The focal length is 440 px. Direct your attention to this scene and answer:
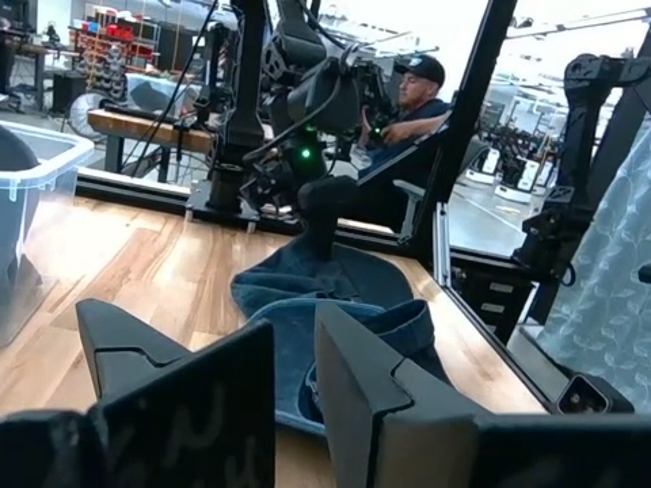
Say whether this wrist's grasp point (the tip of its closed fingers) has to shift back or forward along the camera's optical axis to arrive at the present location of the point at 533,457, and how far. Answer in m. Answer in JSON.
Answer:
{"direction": "back", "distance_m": 0.072}

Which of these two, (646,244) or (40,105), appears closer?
(646,244)

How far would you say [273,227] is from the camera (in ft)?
2.58

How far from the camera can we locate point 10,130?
1.254 ft

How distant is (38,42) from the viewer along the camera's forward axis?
13.004 feet

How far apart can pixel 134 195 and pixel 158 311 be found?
373 millimetres

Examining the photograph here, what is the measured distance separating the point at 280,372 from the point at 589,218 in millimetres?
962

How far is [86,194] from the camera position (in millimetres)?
733

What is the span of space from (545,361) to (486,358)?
2.60m

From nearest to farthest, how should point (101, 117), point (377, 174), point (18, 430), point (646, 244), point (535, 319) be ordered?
point (18, 430)
point (377, 174)
point (101, 117)
point (646, 244)
point (535, 319)

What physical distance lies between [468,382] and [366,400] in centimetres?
45.9

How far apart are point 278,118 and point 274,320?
275 millimetres

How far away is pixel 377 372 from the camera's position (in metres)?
0.07

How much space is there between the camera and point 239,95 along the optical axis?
69.1 centimetres

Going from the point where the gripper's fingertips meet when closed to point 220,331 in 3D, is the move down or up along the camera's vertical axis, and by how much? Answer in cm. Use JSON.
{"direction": "down", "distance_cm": 7.1}

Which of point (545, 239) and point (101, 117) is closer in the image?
point (545, 239)

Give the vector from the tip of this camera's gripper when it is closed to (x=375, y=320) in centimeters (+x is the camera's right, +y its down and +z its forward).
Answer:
(4.3, 4.9, 28.8)

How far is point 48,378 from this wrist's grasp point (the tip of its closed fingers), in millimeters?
317

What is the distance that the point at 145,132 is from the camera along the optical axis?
1.79 meters

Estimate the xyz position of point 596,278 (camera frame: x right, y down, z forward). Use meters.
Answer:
(1.497, 0.194, 2.568)

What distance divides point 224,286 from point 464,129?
49.5cm

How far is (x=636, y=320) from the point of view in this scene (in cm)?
239.8

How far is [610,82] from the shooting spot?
2.556 feet

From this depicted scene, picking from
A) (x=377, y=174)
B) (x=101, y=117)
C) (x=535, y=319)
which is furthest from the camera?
(x=535, y=319)

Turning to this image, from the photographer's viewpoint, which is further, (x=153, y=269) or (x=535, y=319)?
(x=535, y=319)

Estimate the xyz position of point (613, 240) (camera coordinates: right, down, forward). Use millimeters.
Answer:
(1560, -17, 2521)

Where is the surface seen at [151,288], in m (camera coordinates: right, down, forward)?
(-0.204, 0.051, 0.495)
